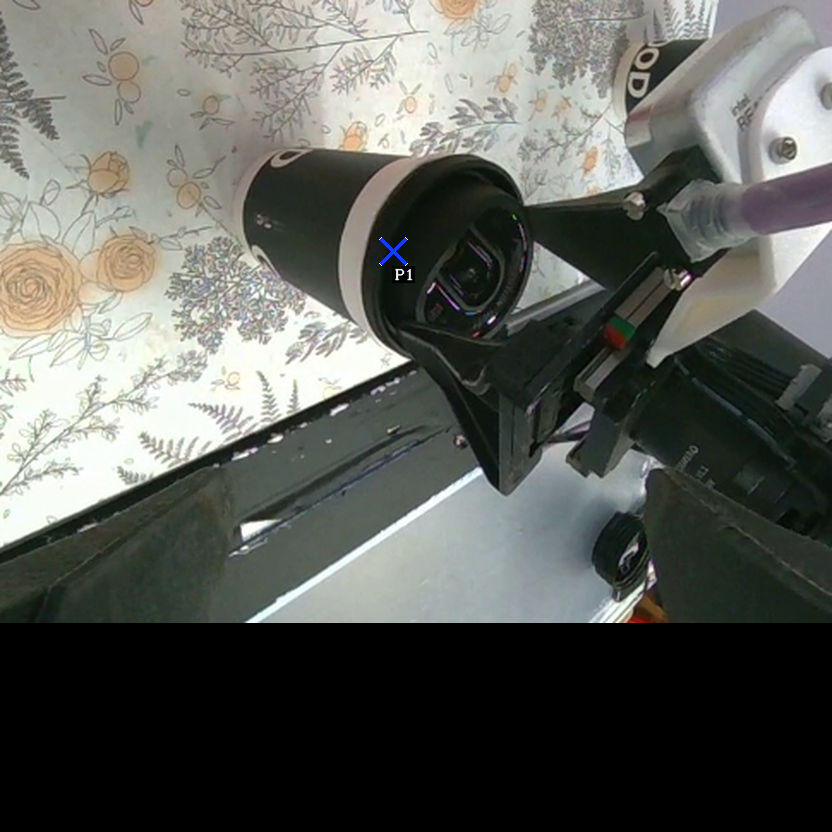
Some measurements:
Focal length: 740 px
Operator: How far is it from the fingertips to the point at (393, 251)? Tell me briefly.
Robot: Measured from the fingertips, the point at (393, 251) is 16.0 centimetres away.
